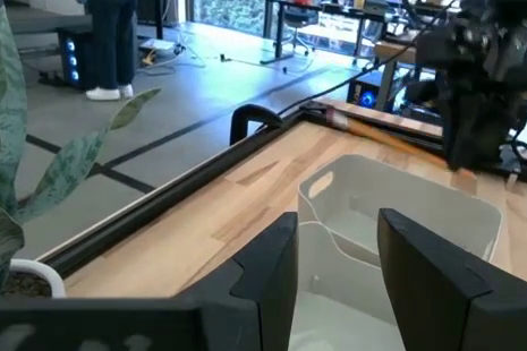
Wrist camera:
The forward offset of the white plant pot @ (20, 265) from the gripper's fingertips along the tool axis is 118 millimeters.
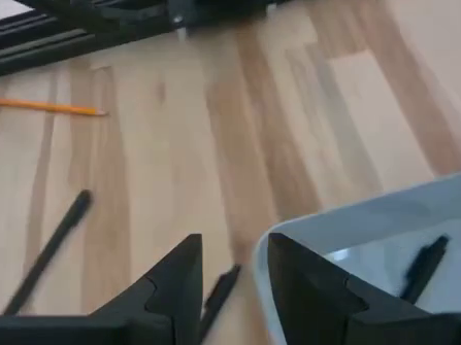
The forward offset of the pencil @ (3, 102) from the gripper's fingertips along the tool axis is 324 millimeters.
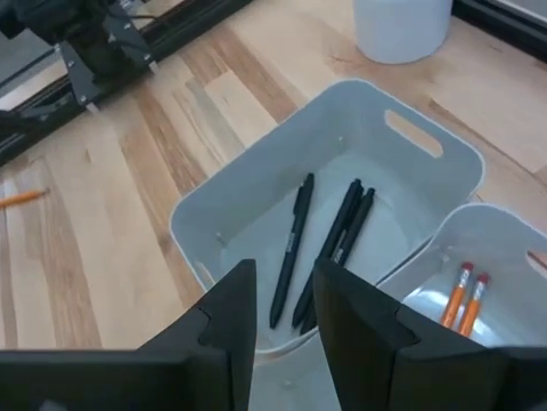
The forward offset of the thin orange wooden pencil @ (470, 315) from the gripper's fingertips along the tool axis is 115 millimeters.
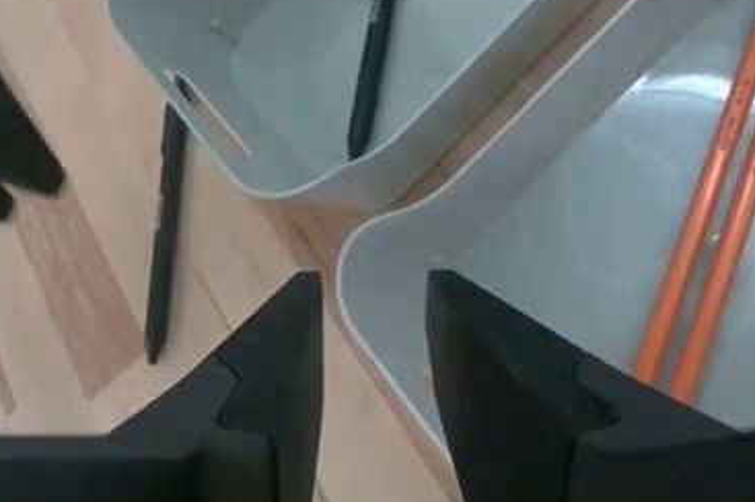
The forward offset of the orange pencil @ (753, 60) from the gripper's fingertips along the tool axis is 134 millimeters.
